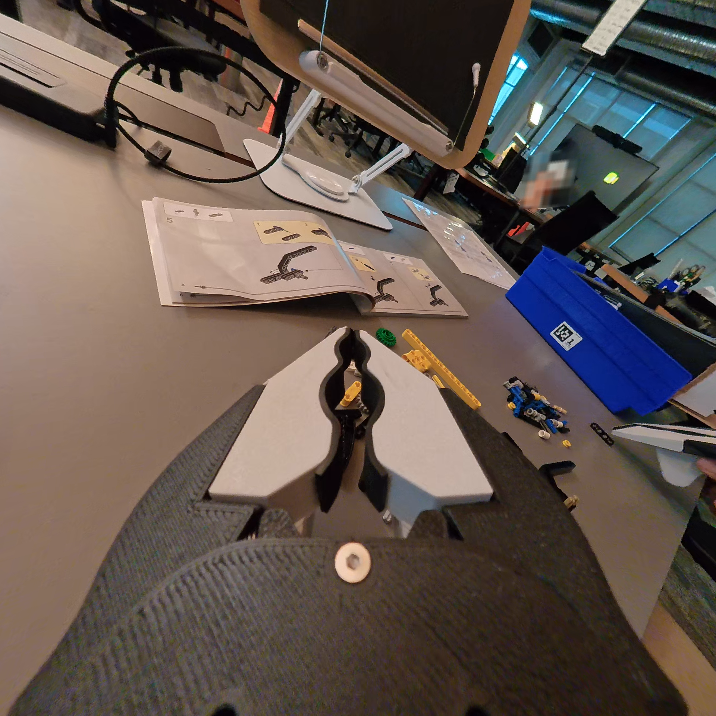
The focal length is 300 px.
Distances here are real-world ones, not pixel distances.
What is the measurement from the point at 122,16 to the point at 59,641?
2.376 metres

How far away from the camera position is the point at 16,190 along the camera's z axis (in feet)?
0.652

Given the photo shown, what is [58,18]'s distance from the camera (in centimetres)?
216.5

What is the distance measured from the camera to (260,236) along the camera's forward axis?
0.911 feet

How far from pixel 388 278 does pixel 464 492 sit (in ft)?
1.096

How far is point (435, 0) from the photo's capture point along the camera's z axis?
0.324 metres

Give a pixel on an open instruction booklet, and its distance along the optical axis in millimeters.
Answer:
(251, 255), 259 millimeters

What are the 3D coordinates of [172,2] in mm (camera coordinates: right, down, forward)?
(-696, -1329, 1124)

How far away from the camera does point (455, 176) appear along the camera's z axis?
2357 millimetres

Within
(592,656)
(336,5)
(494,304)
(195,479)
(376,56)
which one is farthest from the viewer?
(494,304)

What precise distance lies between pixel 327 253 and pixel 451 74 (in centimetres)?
29.5

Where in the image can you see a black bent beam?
(344,439)

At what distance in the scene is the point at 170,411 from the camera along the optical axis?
0.157 metres

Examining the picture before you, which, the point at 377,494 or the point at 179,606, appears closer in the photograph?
the point at 179,606

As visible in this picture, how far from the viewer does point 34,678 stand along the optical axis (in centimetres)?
8.9

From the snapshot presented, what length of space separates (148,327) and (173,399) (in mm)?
53

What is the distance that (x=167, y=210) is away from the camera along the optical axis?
256 millimetres

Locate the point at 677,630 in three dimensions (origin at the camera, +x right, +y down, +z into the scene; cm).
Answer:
(25.3, 21.7, 23.9)

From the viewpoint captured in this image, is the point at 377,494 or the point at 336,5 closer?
the point at 377,494
